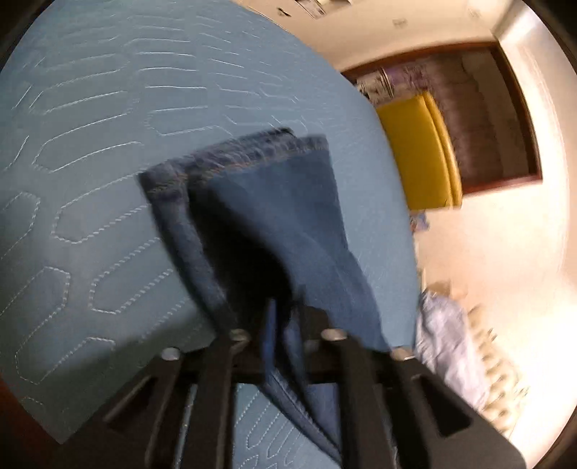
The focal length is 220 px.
At what distance from the camera does the surface at (128,342) appear?
83 millimeters
At what distance from the camera does the surface at (413,174) appear?
1342 millimeters
At what distance from the camera does the surface at (264,118) appear?
208 millimeters
At what distance from the camera does the surface at (228,347) appear?
71 millimeters
